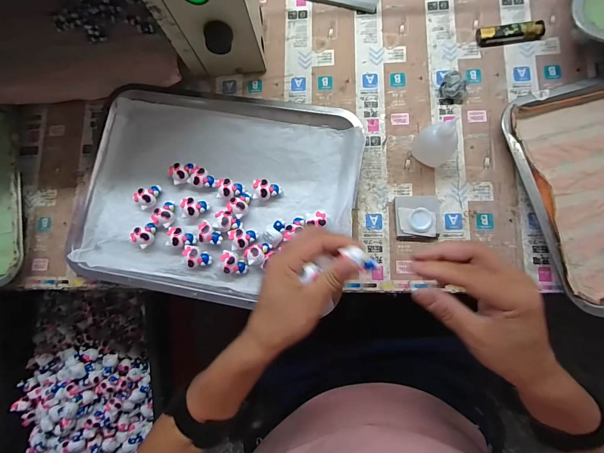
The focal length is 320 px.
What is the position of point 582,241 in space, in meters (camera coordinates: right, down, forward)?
(0.322, 0.017, 0.363)

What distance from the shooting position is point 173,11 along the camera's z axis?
330mm

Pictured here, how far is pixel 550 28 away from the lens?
40.9 cm

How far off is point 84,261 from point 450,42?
551mm

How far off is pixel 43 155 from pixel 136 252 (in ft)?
0.681

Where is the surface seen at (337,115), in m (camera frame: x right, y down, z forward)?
(0.044, -0.140, 0.397)

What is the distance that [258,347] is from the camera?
273 mm

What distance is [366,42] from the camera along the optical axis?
1.404 ft

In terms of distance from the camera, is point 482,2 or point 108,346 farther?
point 108,346

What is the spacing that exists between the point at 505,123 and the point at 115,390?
2.371 feet

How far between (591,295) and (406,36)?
15.01 inches

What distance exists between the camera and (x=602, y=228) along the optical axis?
1.199ft

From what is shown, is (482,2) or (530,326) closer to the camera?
(530,326)

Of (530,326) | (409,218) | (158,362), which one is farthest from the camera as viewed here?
(158,362)

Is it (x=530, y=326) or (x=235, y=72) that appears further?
(x=235, y=72)

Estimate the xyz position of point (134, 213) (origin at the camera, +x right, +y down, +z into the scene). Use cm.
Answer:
(-22.1, -1.7, 41.9)

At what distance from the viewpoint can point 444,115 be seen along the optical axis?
0.407m

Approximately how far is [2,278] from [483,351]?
21.49 inches

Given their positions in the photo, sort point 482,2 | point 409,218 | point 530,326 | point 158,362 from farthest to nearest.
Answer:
point 158,362 → point 482,2 → point 409,218 → point 530,326

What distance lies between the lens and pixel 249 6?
1.319ft

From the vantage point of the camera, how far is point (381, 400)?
1.234 ft

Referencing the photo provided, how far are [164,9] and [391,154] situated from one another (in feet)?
0.977

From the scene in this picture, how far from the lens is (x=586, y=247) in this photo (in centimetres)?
36.1
